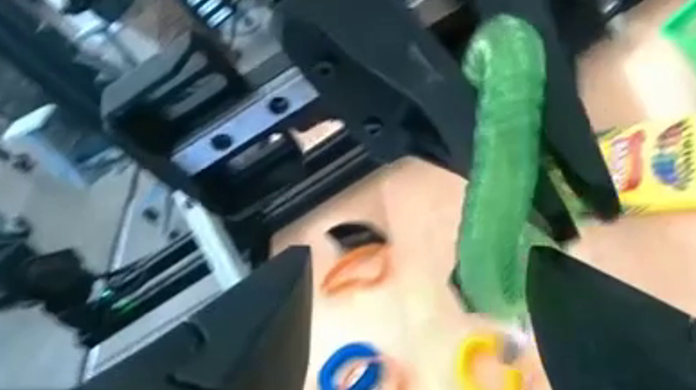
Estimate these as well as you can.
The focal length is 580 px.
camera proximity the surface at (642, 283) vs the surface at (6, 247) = the surface at (642, 283)
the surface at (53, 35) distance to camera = 0.487m
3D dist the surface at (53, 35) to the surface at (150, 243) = 2.443m
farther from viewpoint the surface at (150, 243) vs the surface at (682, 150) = the surface at (150, 243)
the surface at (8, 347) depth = 3.080m
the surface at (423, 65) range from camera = 0.125m
